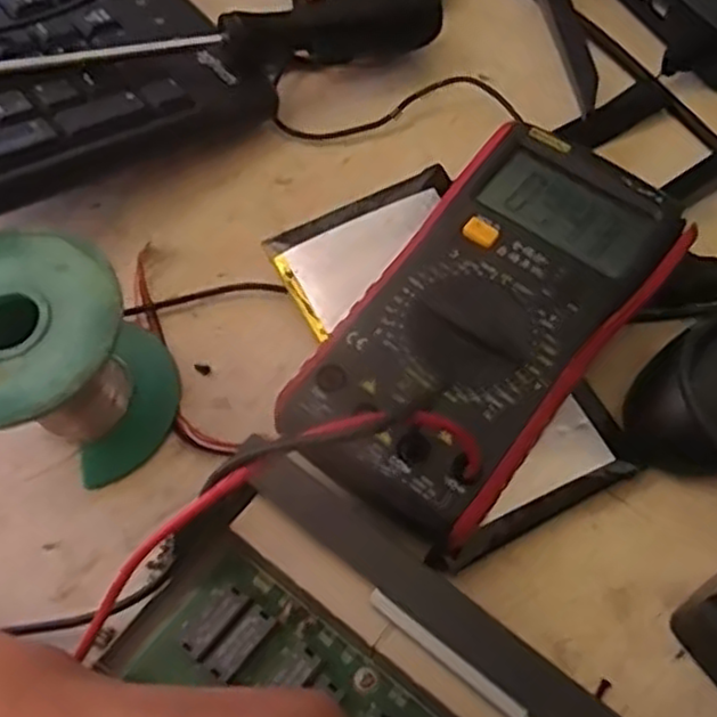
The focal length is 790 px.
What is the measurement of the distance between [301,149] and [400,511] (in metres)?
0.192

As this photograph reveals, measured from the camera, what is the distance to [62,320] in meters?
0.253

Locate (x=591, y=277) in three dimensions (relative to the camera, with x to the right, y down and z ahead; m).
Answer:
(0.085, -0.030, 0.284)

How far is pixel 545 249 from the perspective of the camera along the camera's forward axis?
0.290 metres

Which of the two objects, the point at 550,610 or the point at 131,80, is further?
the point at 131,80

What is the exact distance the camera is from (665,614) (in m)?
0.267

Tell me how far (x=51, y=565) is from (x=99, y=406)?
0.188ft

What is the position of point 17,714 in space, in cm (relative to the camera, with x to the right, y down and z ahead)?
(-7.8, 8.2, 18.6)

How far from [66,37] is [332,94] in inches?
4.66

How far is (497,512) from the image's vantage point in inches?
10.73

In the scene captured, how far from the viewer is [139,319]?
1.074 feet

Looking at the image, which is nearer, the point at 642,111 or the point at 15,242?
the point at 15,242

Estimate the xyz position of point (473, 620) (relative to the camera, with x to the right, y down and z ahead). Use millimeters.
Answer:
(39, 89, 265)

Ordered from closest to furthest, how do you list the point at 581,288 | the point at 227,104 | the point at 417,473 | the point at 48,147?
the point at 417,473
the point at 581,288
the point at 48,147
the point at 227,104

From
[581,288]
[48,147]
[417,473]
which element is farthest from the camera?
[48,147]

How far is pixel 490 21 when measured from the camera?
40.8 cm

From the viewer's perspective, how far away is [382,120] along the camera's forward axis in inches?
14.92

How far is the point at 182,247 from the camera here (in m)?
0.345

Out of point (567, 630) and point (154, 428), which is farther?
point (154, 428)

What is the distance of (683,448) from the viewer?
0.933ft

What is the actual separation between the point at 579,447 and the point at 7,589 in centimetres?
20.7

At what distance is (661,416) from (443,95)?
0.624 feet
